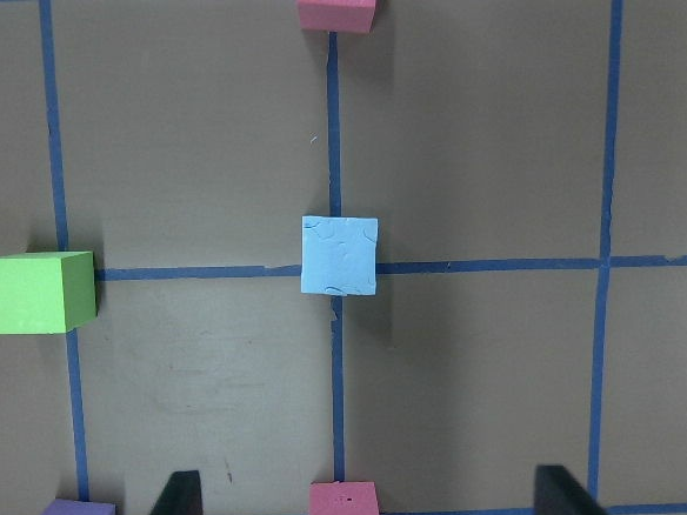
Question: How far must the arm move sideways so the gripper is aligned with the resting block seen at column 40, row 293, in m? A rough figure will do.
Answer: 0.24m left

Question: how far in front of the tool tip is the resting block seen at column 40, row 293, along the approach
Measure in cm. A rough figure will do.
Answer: 27cm

